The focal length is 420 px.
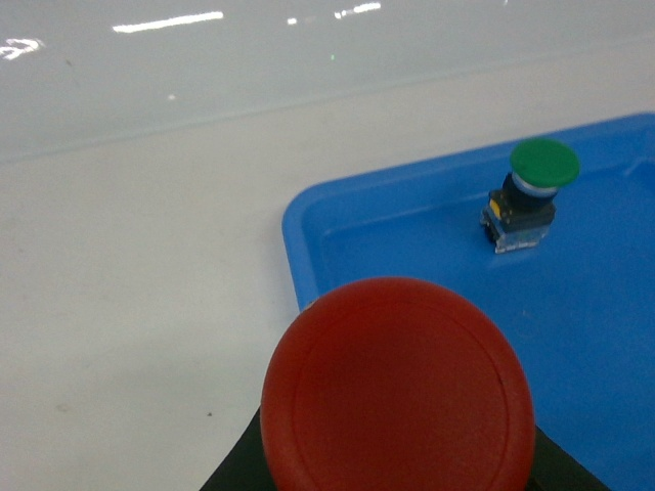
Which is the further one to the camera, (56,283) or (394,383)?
(56,283)

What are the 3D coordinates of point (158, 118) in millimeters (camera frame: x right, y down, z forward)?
(-180, -137, 408)

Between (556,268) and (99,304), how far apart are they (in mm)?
327

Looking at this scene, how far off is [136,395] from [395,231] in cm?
20.9

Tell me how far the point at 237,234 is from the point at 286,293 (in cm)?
6.6

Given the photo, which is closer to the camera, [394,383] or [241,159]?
[394,383]

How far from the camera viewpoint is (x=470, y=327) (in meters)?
0.067

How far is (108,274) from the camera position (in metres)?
0.306

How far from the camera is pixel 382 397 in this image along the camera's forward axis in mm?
61

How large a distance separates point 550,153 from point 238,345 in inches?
8.97

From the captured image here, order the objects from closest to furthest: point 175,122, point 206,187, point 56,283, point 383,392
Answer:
point 383,392, point 56,283, point 206,187, point 175,122

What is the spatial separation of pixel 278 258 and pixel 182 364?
0.098 metres

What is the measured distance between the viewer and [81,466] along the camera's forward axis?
0.235 m

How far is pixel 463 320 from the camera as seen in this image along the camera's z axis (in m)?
0.067

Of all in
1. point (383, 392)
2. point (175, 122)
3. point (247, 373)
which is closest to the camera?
point (383, 392)

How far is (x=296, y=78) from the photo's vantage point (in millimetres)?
414

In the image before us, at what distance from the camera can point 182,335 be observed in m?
0.276

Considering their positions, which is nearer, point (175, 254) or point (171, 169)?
point (175, 254)

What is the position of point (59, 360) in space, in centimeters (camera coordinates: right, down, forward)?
(-18.5, 7.1, 27.1)

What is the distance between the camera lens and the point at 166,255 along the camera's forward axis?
313 millimetres

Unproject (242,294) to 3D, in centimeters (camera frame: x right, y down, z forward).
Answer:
(-6.8, 2.8, 29.0)

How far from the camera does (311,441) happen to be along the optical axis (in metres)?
0.059

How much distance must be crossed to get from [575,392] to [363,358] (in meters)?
0.239
